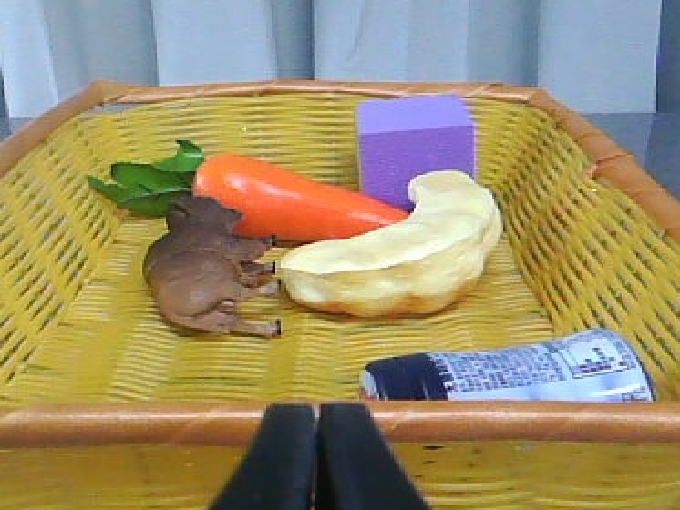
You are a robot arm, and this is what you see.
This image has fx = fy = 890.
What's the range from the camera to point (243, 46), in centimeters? about 71.6 centimeters
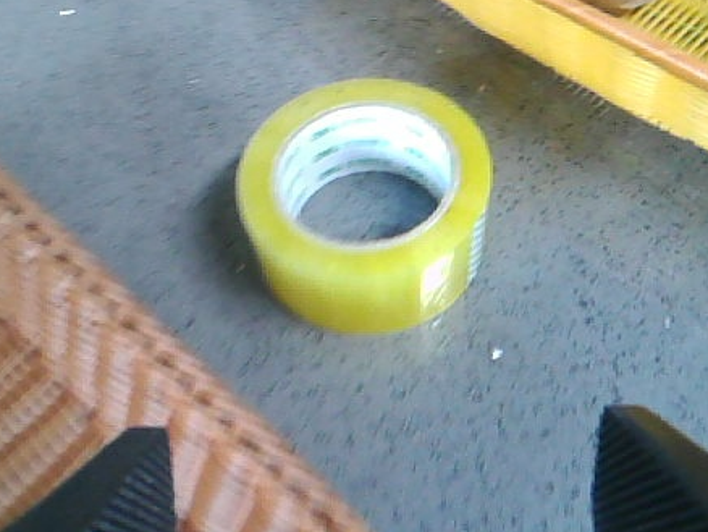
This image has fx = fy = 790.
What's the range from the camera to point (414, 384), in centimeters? about 32.7 centimeters
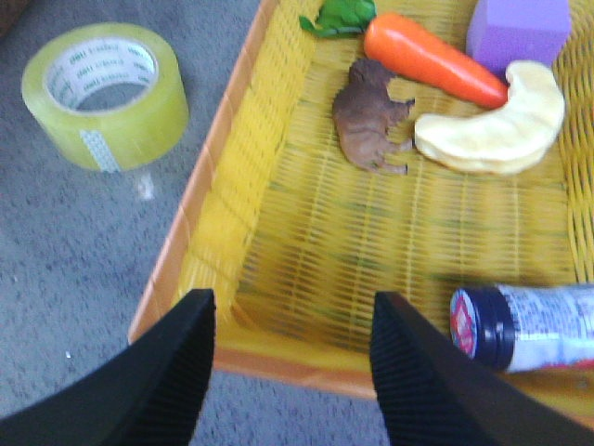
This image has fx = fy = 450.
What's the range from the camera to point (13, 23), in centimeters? about 40.0 centimeters
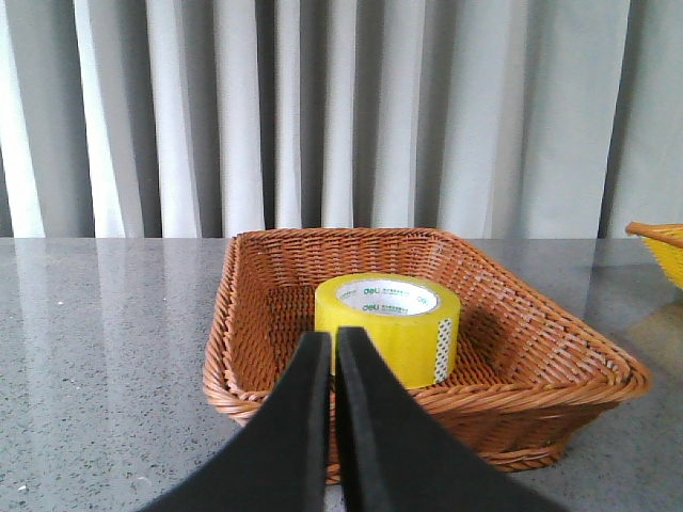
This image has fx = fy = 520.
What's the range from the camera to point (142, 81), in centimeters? about 69.8 centimeters
